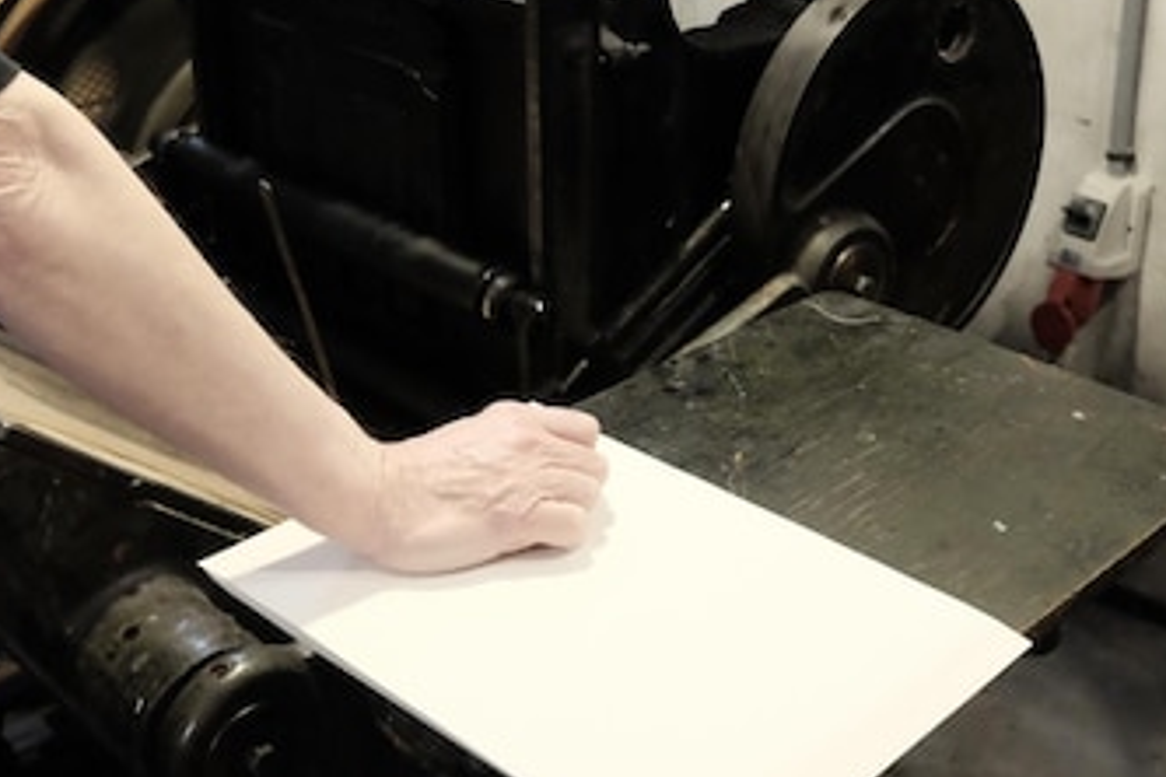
- Let me know whether the blank white paper is farther from the camera than 1.6m.
- No.
- camera to the green work surface distance pls
No need to be exact. Tell me briefly.
- 1.5m, roughly.
- At what distance from the camera does the spot at pixel column 309, row 586 appear? No need to be exact. Tell me briefly.
- 1.3m or so.
- From this vantage point, how far off is the spot at pixel column 730, row 663? No need to be exact. Tell me briefly.
- Approximately 1.3m.
- Could you estimate how far the spot at pixel column 218, row 411 is from the camera? No need to be exact. Tell me briefly.
- About 1.2m from the camera.
